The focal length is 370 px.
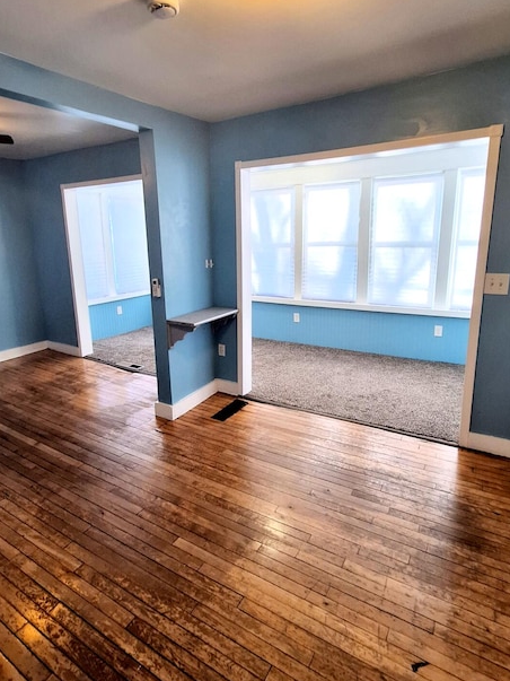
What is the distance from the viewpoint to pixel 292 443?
115 inches

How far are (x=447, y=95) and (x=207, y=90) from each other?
159 cm

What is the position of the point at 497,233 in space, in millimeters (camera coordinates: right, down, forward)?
(1585, -714, 2441)

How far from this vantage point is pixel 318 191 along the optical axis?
4.99 m

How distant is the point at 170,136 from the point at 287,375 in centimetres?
267

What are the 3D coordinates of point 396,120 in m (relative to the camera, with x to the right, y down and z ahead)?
(0.97, -1.53, 2.52)

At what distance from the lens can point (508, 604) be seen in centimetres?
168

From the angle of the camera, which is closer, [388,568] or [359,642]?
[359,642]

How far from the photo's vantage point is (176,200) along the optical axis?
10.0 feet

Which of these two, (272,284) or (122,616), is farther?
(272,284)

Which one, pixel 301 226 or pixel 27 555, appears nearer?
pixel 27 555

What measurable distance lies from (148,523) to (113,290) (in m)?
4.54

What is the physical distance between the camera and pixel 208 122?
128 inches

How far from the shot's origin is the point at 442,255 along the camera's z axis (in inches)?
175

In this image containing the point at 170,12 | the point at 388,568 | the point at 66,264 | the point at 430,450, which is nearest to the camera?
the point at 170,12

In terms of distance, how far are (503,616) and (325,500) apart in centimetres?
93

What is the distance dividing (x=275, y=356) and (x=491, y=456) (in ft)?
9.05

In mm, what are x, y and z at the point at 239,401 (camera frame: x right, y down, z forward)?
(-153, 574, 3655)

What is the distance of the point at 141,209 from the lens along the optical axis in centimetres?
609

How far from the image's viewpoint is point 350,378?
4.21 metres

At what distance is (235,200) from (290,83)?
1092 mm

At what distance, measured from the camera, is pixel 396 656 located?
4.89 feet

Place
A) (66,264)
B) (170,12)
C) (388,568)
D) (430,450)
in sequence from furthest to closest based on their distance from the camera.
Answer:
1. (66,264)
2. (430,450)
3. (388,568)
4. (170,12)
